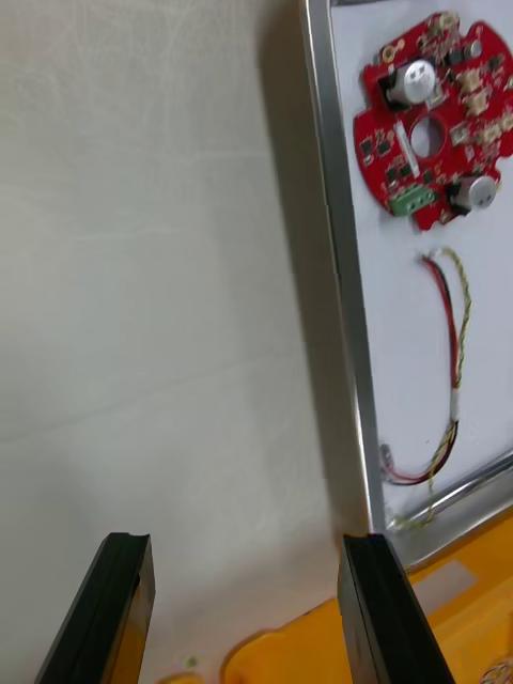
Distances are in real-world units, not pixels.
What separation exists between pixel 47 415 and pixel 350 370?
147 mm

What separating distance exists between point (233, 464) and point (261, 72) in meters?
0.187

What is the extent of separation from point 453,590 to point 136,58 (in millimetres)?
345

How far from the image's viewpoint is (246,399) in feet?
0.722

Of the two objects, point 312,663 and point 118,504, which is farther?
point 312,663

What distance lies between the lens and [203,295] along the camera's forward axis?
193 millimetres

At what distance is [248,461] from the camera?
231mm

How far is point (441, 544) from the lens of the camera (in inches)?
11.85

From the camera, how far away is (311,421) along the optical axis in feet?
0.796

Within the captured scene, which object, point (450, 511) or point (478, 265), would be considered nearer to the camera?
point (478, 265)

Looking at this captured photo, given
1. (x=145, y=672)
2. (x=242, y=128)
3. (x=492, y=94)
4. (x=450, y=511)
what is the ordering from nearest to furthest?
(x=242, y=128) < (x=492, y=94) < (x=145, y=672) < (x=450, y=511)

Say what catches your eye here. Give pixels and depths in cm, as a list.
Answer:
- board (433, 119): 20.7 cm

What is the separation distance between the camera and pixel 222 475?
226 millimetres

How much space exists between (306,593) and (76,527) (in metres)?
0.172

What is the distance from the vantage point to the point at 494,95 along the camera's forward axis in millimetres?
203

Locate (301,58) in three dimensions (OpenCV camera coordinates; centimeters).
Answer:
(2.4, -12.2, 18.0)

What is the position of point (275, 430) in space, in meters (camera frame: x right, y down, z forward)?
(0.015, 0.049, 0.234)

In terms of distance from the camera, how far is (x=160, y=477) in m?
0.211
